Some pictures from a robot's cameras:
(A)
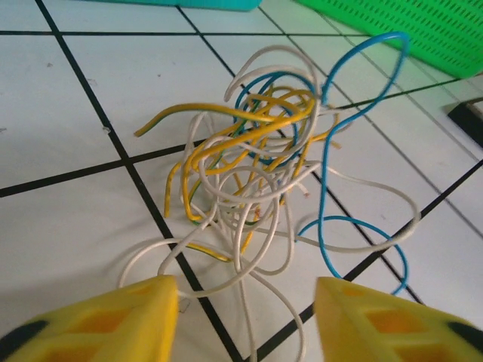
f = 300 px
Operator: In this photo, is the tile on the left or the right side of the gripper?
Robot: left
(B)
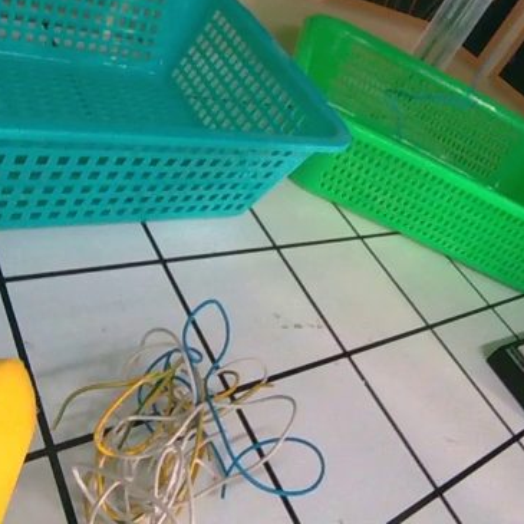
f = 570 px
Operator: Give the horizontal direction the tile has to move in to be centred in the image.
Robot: left
